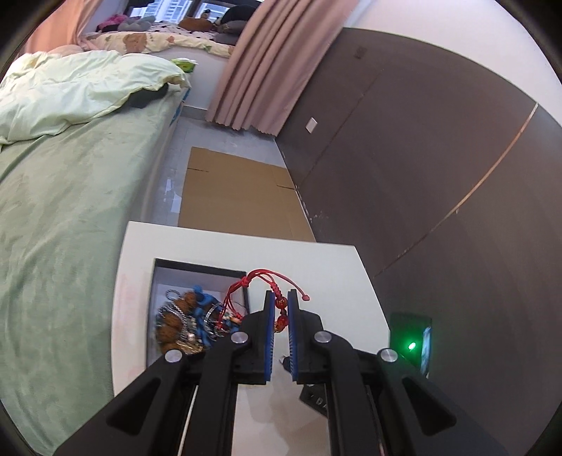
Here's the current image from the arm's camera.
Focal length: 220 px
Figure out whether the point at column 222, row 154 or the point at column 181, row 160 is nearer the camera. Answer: the point at column 181, row 160
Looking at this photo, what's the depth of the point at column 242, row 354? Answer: about 73 millimeters
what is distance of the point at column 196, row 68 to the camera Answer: about 1068 millimeters
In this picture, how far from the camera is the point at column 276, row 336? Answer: about 267 millimeters
